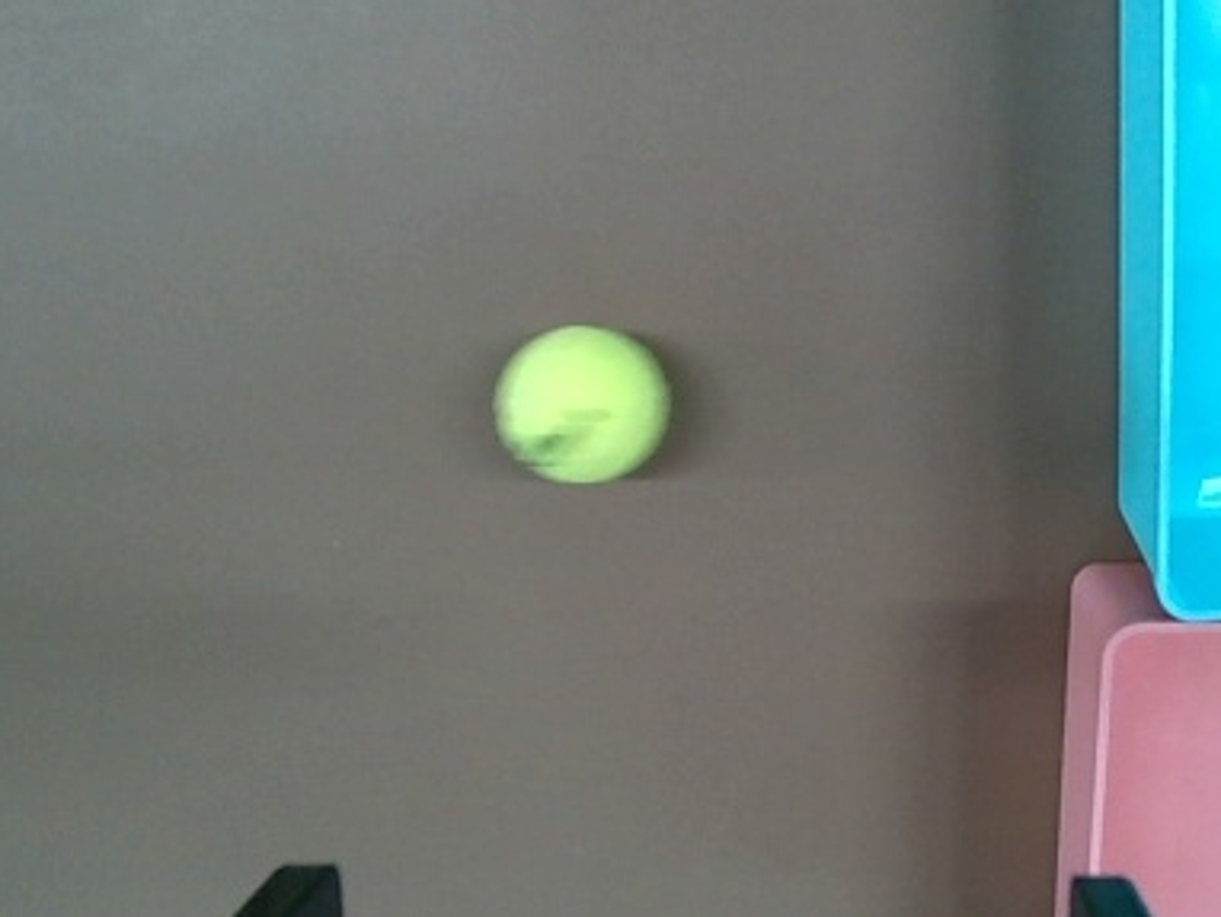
Prompt: In this photo, with respect to the blue bin located at (1145,161), does the ball appear left or right?
Response: left

Prompt: Is the ball over 32mm across? Yes or no?
Response: yes

